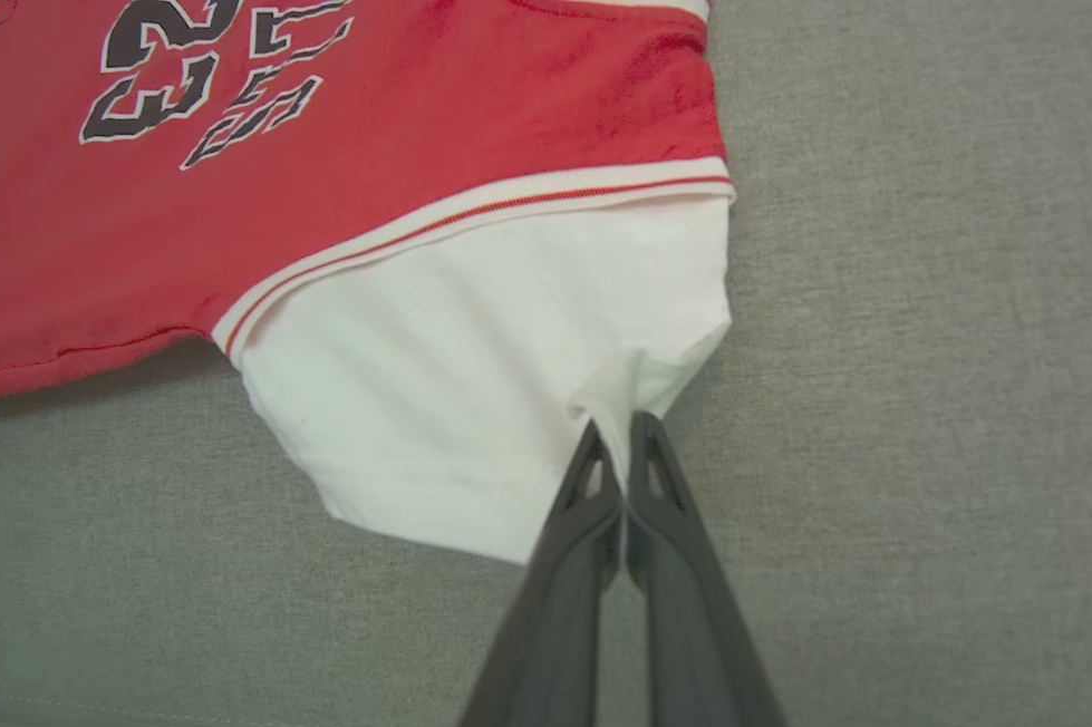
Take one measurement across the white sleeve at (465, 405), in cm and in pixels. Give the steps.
Real size ~ 14.7 cm
Edges: (294, 463), (729, 318)
Size in pixels = sqrt((729 - 294)**2 + (463 - 318)**2) = 459 px
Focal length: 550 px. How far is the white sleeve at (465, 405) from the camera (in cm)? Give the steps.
Depth = focal length * real size / size in pixels = 550 * 14.7 / 459 = 17.6 cm
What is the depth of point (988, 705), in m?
0.143
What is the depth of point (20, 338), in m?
0.204
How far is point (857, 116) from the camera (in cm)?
17.6
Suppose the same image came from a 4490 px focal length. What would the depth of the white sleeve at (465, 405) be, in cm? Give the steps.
Depth = focal length * real size / size in pixels = 4490 * 14.7 / 459 = 143.8 cm
